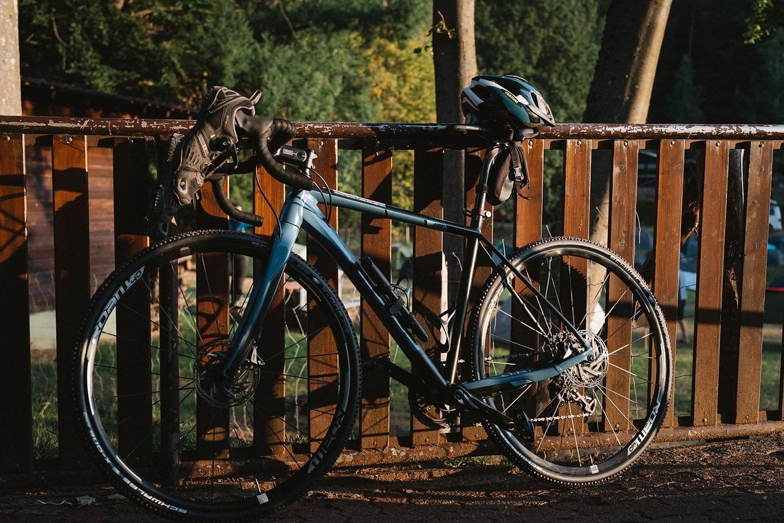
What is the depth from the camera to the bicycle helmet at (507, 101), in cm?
604.7
